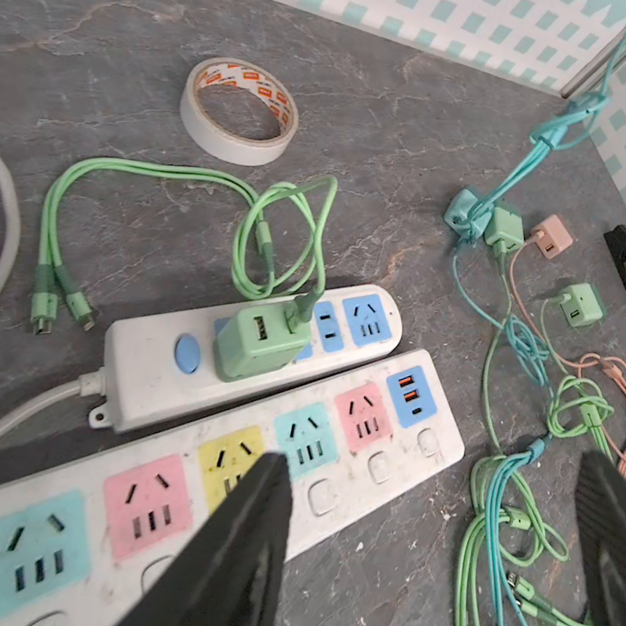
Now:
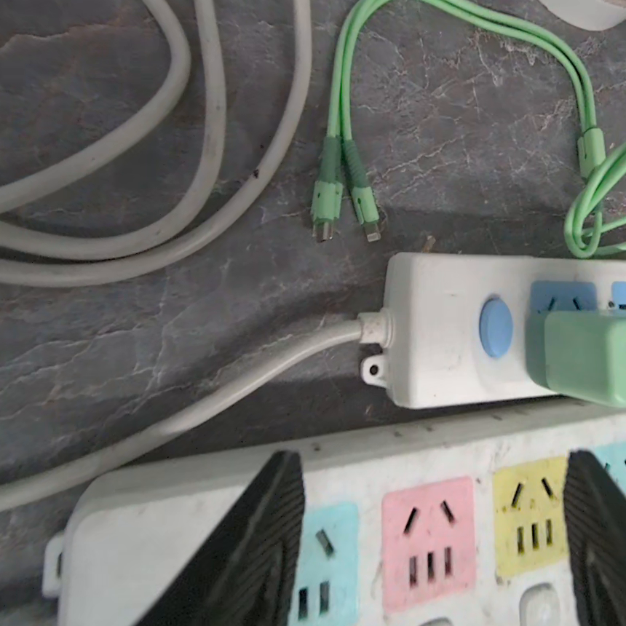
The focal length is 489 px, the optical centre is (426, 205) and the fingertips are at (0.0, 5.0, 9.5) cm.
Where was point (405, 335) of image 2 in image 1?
[114, 375]
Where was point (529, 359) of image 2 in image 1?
[217, 368]
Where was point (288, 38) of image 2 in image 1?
out of view
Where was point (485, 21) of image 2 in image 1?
[167, 173]
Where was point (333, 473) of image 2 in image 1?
[57, 474]
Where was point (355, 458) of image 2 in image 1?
[77, 462]
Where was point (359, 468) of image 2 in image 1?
[81, 466]
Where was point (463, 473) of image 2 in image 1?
[172, 452]
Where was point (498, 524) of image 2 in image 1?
[207, 481]
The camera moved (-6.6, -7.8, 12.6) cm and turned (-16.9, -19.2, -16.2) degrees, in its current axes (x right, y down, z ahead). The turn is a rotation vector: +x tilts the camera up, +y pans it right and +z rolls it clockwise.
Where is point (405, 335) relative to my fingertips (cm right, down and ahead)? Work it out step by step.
Match in image 1: (114, 375)
Lens distortion: small
Corrected for the turn = (114, 375) rotated by (16.9, 19.2, 16.2) degrees = (305, 156)
Shift in y = 156 - 335 = -179 px
Pixels from centre = 156 - 205 = -49 px
Depth = (focal length · move down - pixels from centre · move ahead) / shift = (489 · (-7.8) - (-49) · 12.6) / (-179) = (-3814.2 - (-617.4)) / (-179) = -3196.8 / (-179) = 17.9 cm
Right of the camera ≈ -0.8 cm
Down from the camera ≈ 4.4 cm
Offset = (right, down, depth) - fingertips = (-0.8, 4.4, 17.9) - (0.0, 5.0, 9.5) = (-0.8, -0.6, 8.4) cm
Would the fingertips close on that exact spot? no
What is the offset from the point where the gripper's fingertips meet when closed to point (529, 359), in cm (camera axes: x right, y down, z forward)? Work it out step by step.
Match in image 1: (217, 368)
Lens distortion: small
Corrected for the turn = (217, 368) rotated by (16.9, 19.2, 16.2) degrees = (382, 177)
Shift in y = 177 - 359 = -182 px
Pixels from centre = 177 - 205 = -28 px
Depth = (focal length · move down - pixels from centre · move ahead) / shift = (489 · (-7.8) - (-28) · 12.6) / (-182) = (-3814.2 - (-352.8)) / (-182) = -3461.4 / (-182) = 19.0 cm
Right of the camera ≈ 4.0 cm
Down from the camera ≈ 5.6 cm
Offset = (right, down, depth) - fingertips = (4.0, 5.6, 19.0) - (0.0, 5.0, 9.5) = (4.0, 0.6, 9.5) cm
Would the fingertips close on that exact spot? no
